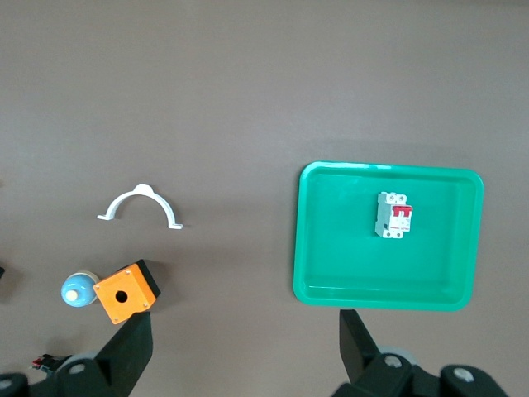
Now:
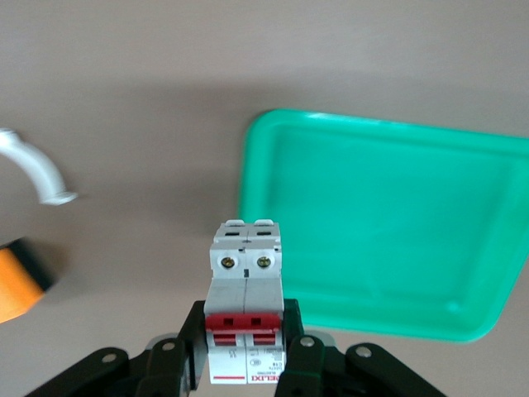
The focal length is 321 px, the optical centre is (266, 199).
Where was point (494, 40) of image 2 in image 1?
[427, 119]
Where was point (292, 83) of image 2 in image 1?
[321, 147]
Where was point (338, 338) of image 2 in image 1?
[366, 322]
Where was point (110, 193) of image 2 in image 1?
[208, 221]
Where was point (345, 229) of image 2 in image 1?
[362, 235]
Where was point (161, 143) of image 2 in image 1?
[244, 186]
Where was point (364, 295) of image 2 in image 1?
[380, 284]
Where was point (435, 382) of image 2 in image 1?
[443, 356]
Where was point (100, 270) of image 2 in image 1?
[194, 279]
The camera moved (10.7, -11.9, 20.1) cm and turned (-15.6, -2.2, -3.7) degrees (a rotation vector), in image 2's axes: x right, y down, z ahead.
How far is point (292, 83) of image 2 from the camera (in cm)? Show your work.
In image 1: (321, 147)
Lens distortion: small
Corrected for the turn = (321, 147) rotated by (15.6, 2.2, 3.7) degrees = (346, 55)
Shift in x = 346 − 292 = 54 px
Pixels from centre = 346 − 266 = 80 px
Depth = (focal length × move right − pixels from centre × move ahead) / shift = (321 × 10.7 − 80 × 20.1) / 54 = (3434.7 − 1608) / 54 = 1826.7 / 54 = 33.8 cm
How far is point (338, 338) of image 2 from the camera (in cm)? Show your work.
In image 1: (366, 322)
Lens distortion: small
Corrected for the turn = (366, 322) rotated by (15.6, 2.2, 3.7) degrees = (368, 236)
Shift in y = 236 − 338 = -102 px
Pixels from centre = 236 − 199 = 37 px
Depth = (focal length × move down − pixels from centre × move ahead) / shift = (321 × (-11.9) − 37 × 20.1) / (-102) = (-3819.9 − 743.7) / (-102) = -4563.6 / (-102) = 44.7 cm
